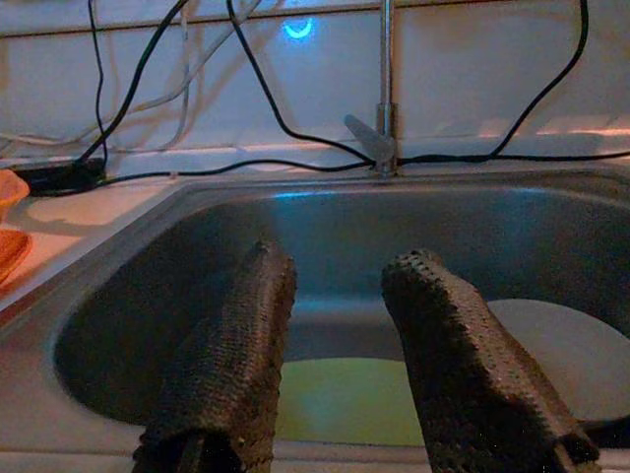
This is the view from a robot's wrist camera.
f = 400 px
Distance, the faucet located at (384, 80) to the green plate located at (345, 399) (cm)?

It comes to 35.8 cm.

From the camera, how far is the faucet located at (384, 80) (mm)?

Estimated at 478 mm.

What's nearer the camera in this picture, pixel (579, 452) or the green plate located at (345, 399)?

Pixel (579, 452) is closer to the camera.

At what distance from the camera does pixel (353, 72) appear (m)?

0.490 m.

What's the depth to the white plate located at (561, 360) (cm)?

36.8 cm from the camera.

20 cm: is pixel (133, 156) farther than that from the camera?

Yes.

